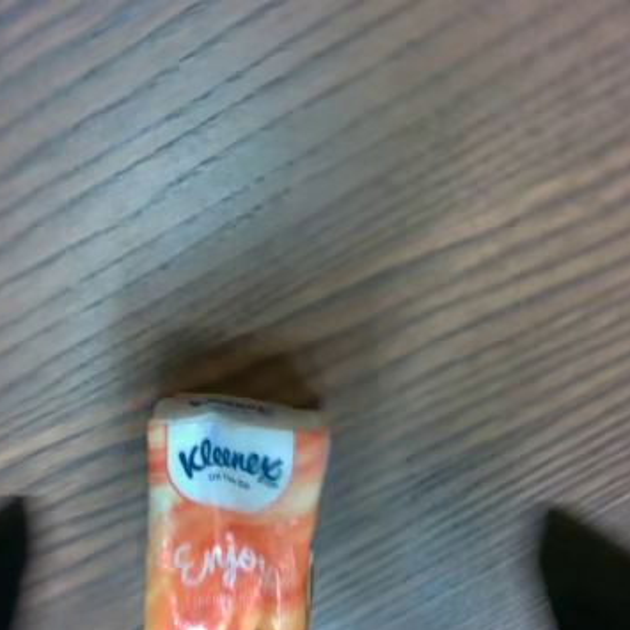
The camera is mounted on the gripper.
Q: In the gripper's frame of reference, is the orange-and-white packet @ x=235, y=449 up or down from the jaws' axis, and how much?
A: down: 2.7 centimeters
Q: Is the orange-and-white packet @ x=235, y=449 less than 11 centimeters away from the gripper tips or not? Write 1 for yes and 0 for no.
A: 1
